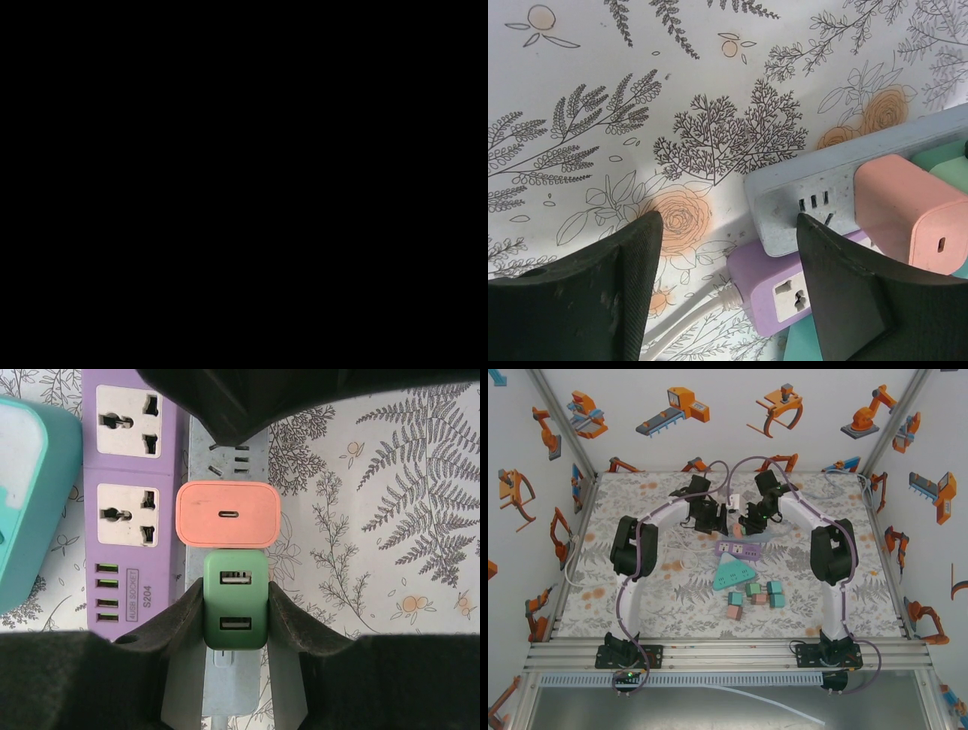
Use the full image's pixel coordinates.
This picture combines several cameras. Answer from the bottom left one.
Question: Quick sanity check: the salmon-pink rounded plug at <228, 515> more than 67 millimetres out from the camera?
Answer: yes

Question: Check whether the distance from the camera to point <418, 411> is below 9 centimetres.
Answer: no

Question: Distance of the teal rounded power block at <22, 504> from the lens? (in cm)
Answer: I'd estimate 14.9 centimetres.

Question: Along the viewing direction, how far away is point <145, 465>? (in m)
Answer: I'd estimate 0.161 metres.

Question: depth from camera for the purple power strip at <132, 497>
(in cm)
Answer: Looks like 16.4 centimetres.

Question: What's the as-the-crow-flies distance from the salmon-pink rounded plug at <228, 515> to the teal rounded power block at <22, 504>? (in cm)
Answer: ~11.1 centimetres

